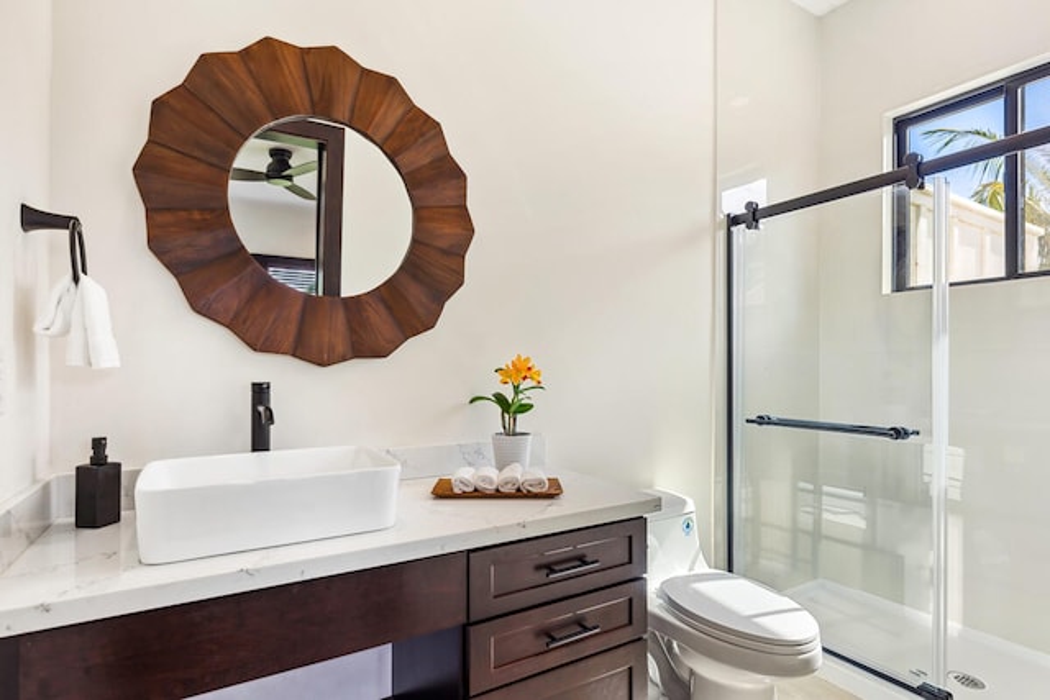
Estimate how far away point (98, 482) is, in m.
1.196
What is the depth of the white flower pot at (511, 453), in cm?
170.9
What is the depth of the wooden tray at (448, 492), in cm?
148.5
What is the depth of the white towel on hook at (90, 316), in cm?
116.1
